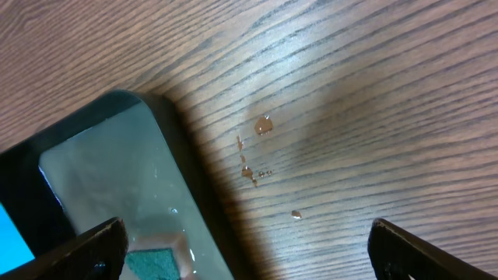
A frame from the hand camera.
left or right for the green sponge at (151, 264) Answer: left
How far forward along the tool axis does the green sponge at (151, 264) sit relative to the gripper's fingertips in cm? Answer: roughly 8.2 cm
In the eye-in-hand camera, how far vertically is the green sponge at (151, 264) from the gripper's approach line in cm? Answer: 12.0 cm down
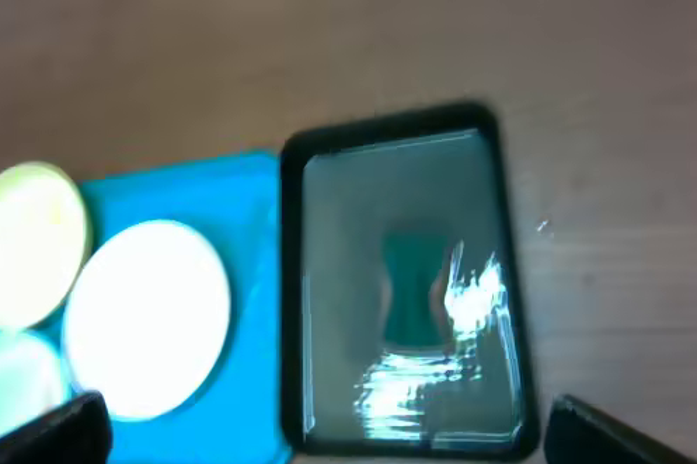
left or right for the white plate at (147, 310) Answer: left
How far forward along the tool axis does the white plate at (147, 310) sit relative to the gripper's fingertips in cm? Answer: roughly 31.3 cm
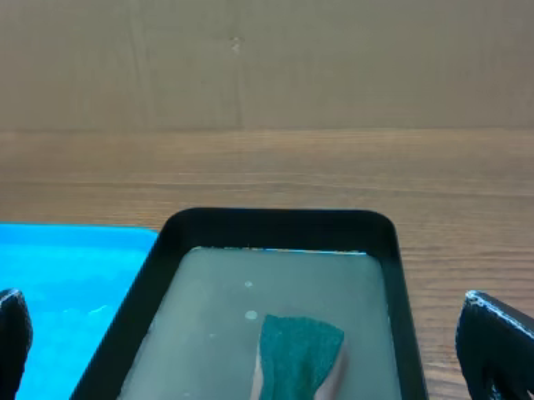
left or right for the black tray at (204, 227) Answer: left
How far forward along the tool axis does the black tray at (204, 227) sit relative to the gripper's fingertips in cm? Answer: roughly 26.2 cm
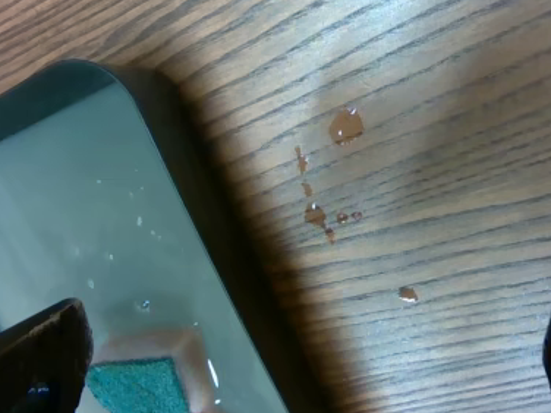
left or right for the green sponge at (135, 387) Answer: left
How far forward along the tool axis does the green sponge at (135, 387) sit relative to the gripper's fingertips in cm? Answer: roughly 8.2 cm
